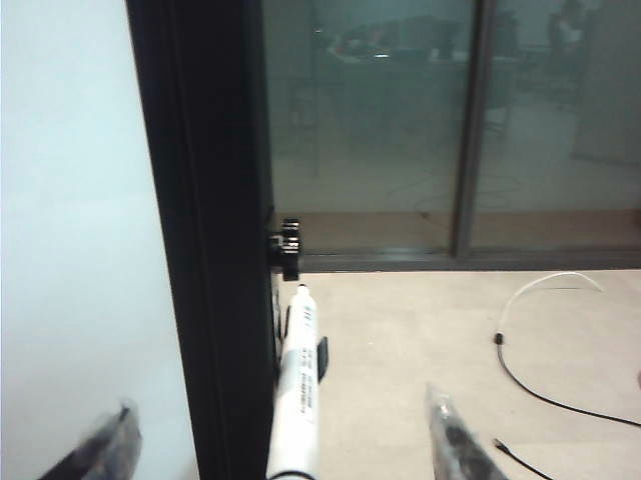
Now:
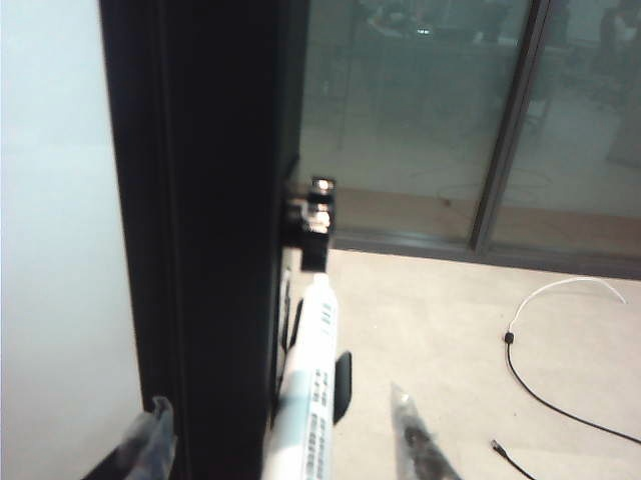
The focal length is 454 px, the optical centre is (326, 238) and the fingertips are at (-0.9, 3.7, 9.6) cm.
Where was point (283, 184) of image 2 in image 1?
[265, 227]
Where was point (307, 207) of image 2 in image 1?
[282, 240]
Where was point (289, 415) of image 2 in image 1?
[287, 375]
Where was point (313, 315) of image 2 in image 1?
[298, 315]
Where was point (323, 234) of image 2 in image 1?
[295, 254]
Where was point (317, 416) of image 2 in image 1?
[306, 374]
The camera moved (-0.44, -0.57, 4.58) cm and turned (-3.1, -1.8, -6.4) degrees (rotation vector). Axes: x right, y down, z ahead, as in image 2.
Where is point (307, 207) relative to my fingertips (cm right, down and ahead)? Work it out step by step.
In image 1: (282, 240)
Lens distortion: small
Without the rotation = (282, 240) rotated by (3.1, 1.8, 6.4) degrees = (298, 211)
Shift in x = 298 − 307 = -9 px, too small to triangulate
Depth ≈ 9.9 cm
Right of the camera = (x − centre x) × depth / focal length = (307 − 326) × 9.9 / 454 = -0.4 cm
Down from the camera = (y − centre y) × depth / focal length = (207 − 238) × 9.9 / 454 = -0.7 cm
From the fingertips = (right, down, depth) − fingertips = (-0.4, -0.7, 9.9) − (-0.9, 3.7, 9.6) = (0.5, -4.4, 0.3) cm
Between the fingers? no
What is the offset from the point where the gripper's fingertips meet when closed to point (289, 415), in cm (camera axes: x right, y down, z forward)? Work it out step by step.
In image 1: (287, 375)
Lens distortion: small
Without the rotation = (287, 375) rotated by (3.1, 1.8, 6.4) degrees = (288, 344)
Shift in y = 344 − 415 = -71 px
Pixels from centre = 344 − 238 = 106 px
Depth = (focal length × move down − pixels from centre × move ahead) / shift = (454 × (-0.57) − 106 × 4.58) / (-71) = (-258.78 − 485.48) / (-71) = -744.26 / (-71) = 10.5 cm
Right of the camera = (x − centre x) × depth / focal length = (289 − 326) × 10.5 / 454 = -0.9 cm
Down from the camera = (y − centre y) × depth / focal length = (415 − 238) × 10.5 / 454 = 4.1 cm
From the fingertips = (right, down, depth) − fingertips = (-0.9, 4.1, 10.5) − (-0.9, 3.7, 9.6) = (0.0, 0.4, 0.9) cm
Between the fingers? maybe
